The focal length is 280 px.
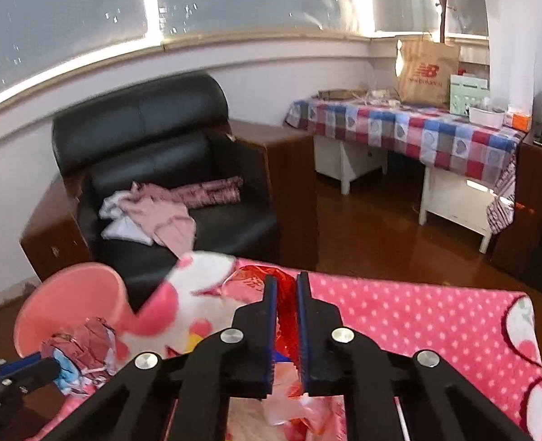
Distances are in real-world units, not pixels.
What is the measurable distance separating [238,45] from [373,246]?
1.215m

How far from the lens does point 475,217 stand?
3.186 feet

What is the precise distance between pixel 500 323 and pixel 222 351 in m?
0.339

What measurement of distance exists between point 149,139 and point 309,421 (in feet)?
3.733

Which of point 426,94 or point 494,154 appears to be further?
point 426,94

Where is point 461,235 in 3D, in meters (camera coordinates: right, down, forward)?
(0.927, 0.081, 1.130)

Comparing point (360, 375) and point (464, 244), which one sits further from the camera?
point (464, 244)

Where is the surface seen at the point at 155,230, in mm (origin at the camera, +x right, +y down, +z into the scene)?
(-332, 31, 755)

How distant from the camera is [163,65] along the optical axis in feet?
3.607

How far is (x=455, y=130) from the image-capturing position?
880 mm

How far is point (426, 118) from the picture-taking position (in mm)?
1011

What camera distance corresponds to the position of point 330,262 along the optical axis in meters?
1.145

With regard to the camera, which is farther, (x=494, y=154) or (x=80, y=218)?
(x=494, y=154)

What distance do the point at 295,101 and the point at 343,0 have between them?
88.5 cm

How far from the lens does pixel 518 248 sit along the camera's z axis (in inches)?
29.12

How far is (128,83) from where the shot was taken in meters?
1.044

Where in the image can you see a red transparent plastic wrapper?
(251,280)

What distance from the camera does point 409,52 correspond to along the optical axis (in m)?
1.209
